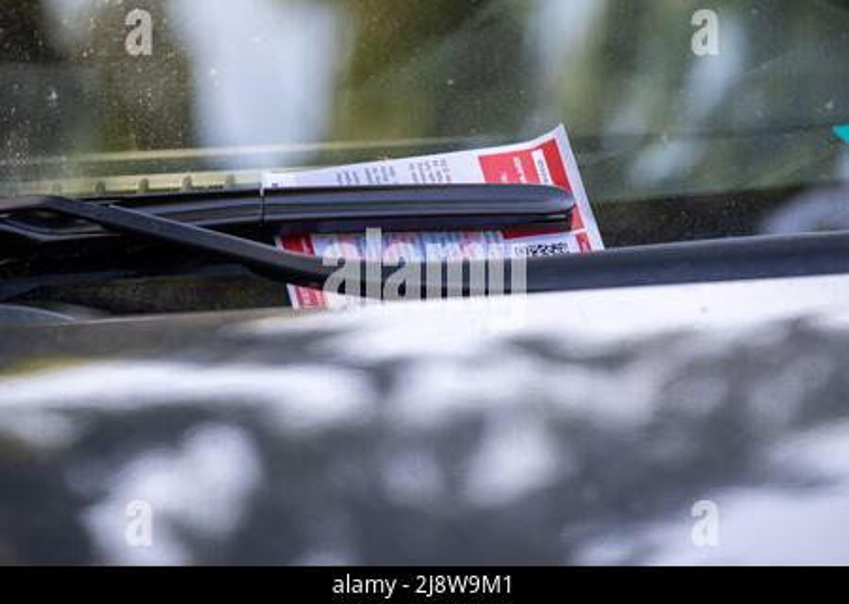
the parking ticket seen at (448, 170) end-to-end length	17.0 centimetres
